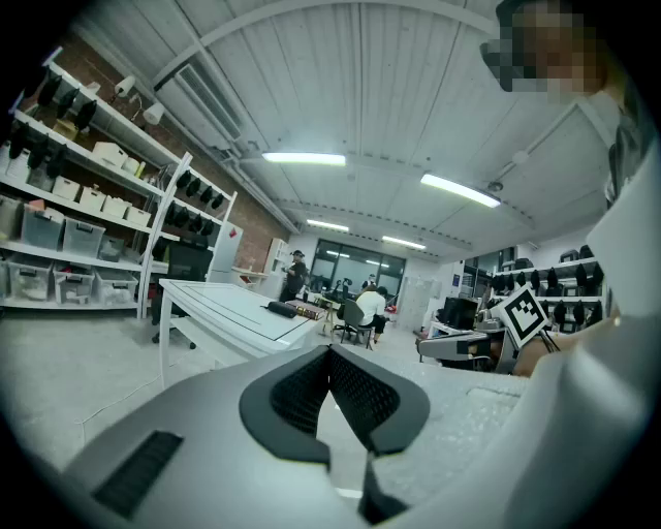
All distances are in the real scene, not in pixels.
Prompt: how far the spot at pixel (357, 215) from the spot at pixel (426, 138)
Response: 228 cm.

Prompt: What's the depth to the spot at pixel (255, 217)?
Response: 349 cm.

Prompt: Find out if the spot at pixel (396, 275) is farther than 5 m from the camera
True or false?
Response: False.

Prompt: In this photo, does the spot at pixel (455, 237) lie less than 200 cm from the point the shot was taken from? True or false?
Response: False.

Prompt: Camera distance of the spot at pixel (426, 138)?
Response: 132 cm.

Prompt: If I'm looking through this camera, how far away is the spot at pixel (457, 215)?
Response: 232 cm.

